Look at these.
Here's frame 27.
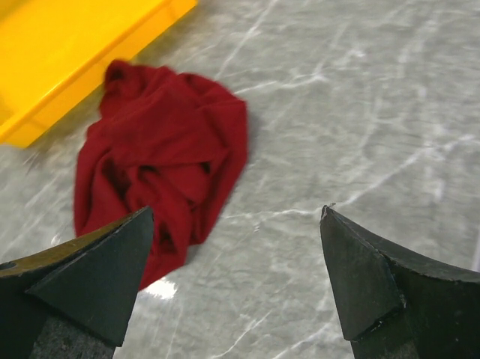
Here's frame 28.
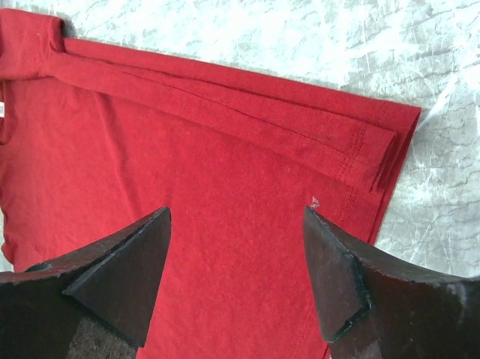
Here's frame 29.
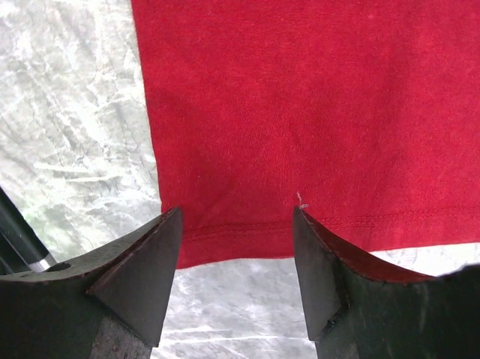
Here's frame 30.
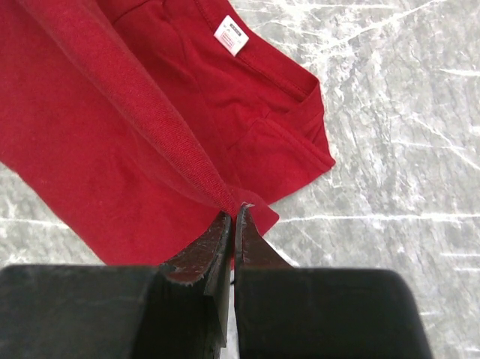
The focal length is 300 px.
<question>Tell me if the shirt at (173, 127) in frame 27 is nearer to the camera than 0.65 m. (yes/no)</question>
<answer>yes</answer>
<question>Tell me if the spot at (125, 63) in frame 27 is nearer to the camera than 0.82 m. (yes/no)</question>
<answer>yes</answer>
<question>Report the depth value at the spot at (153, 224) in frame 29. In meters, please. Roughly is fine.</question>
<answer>roughly 0.12 m</answer>
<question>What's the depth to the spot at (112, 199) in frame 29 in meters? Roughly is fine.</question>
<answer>roughly 0.16 m</answer>
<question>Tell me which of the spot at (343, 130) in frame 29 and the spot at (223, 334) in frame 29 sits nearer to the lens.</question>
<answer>the spot at (343, 130) in frame 29</answer>
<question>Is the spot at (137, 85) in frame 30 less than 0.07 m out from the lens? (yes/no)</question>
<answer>no</answer>
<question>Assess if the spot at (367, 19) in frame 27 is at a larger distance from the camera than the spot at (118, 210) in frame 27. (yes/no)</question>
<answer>yes</answer>
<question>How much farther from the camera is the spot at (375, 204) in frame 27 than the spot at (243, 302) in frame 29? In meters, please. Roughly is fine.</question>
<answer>0.18 m</answer>
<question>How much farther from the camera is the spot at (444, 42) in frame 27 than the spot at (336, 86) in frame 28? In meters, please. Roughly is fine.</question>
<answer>0.20 m</answer>
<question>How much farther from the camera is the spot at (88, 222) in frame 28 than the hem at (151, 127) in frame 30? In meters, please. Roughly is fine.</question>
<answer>0.27 m</answer>
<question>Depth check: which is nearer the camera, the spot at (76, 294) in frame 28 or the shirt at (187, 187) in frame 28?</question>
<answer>the spot at (76, 294) in frame 28</answer>
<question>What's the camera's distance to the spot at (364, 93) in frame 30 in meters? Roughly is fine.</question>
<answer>roughly 0.28 m</answer>
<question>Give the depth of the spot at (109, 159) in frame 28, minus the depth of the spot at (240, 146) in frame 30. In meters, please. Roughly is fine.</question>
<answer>0.10 m</answer>
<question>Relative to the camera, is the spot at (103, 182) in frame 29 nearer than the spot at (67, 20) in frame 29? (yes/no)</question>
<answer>no</answer>
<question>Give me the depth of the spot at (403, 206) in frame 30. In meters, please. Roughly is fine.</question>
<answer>roughly 0.30 m</answer>
